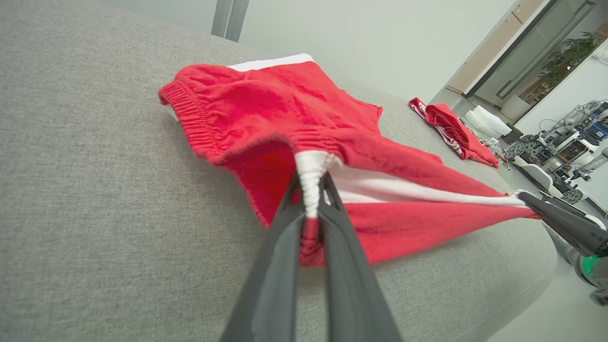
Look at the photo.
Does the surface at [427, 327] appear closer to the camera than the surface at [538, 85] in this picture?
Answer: yes
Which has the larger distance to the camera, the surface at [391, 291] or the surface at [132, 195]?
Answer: Probably the surface at [391, 291].
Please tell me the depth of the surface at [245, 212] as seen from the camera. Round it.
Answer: 0.17 metres, roughly.
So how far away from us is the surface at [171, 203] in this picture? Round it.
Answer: 0.15 metres, roughly.
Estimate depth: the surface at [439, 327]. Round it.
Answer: That's 0.19 metres.
